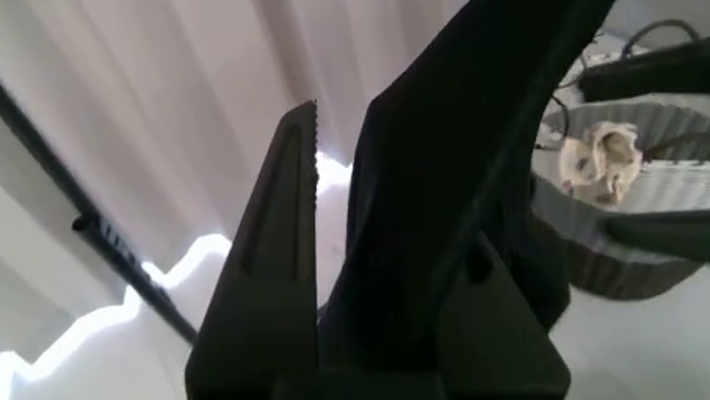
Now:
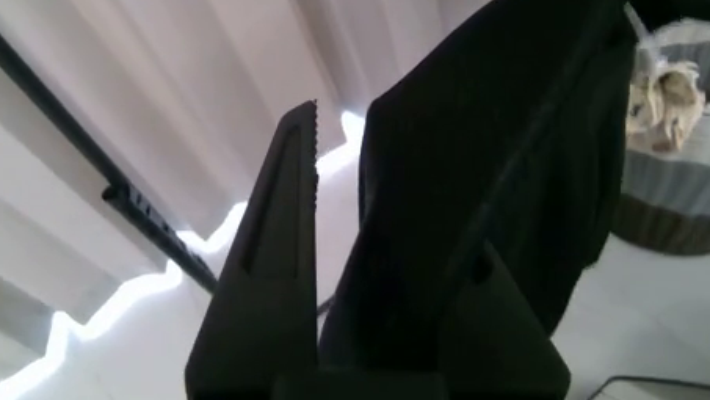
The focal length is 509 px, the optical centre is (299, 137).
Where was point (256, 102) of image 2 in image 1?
[228, 138]
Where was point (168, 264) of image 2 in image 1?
[127, 297]
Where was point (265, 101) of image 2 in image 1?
[237, 137]
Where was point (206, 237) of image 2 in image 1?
[166, 271]
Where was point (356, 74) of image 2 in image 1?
[326, 115]
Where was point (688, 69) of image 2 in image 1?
[628, 131]
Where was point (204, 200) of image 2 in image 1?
[168, 234]
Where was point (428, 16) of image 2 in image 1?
[396, 54]
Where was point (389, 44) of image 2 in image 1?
[356, 85]
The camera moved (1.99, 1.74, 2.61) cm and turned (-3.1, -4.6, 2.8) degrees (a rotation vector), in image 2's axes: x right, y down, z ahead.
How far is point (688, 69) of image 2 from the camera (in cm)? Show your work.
In image 1: (628, 131)
Lens distortion: small
Without the rotation = (628, 131) rotated by (3.1, 4.6, -2.8) degrees = (689, 84)
Parallax in y = 84 − 69 = 15 px
Pixels from centre = 84 − 137 = -53 px
Depth = (focal length × move down − pixels from centre × move ahead) ÷ parallax = (509 × 1.74 − (-53) × 2.61) ÷ 15 = (885.66 − (-138.33)) ÷ 15 = 1023.99 ÷ 15 = 68.3 cm
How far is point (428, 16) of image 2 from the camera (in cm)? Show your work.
In image 1: (396, 54)
Lens distortion: small
Without the rotation = (396, 54) rotated by (3.1, 4.6, -2.8) degrees = (435, 18)
Parallax in x = 435 − 428 = 7 px, too small to triangulate
Estimated depth ≈ 131.9 cm
